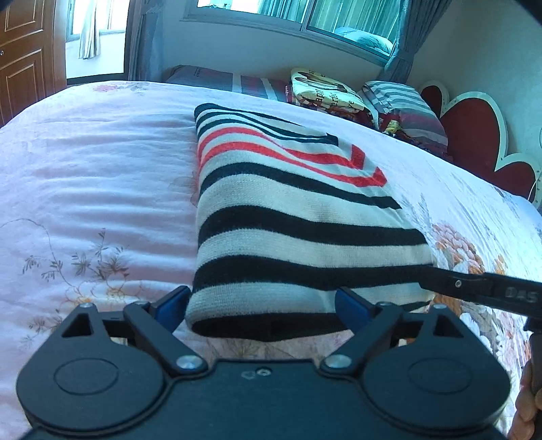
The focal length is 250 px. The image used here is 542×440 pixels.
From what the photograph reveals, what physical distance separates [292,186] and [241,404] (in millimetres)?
155

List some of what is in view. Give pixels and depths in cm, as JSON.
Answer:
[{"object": "floral bedspread", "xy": [95, 190], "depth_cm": 20.4}, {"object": "striped sweater", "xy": [298, 217], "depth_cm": 16.5}]

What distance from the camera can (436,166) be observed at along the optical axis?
521mm

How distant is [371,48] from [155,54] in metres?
1.799

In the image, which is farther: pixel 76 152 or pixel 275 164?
pixel 76 152

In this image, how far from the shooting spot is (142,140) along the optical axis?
0.922ft

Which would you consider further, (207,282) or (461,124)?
(461,124)

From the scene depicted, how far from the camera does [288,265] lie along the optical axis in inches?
5.54

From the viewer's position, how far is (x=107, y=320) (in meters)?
0.079

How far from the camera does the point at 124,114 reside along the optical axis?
12.57 inches

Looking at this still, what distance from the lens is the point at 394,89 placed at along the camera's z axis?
139.0 cm

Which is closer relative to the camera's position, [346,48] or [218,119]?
[218,119]

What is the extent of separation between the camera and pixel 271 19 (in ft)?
4.300

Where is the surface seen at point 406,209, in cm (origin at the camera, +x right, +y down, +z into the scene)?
(20.3, -3.0, 31.9)

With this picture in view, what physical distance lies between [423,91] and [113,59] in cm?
358.1

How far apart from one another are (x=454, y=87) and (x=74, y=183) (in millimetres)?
2308

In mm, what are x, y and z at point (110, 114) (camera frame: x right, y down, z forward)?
(-241, -181, 310)

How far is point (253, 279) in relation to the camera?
126 millimetres
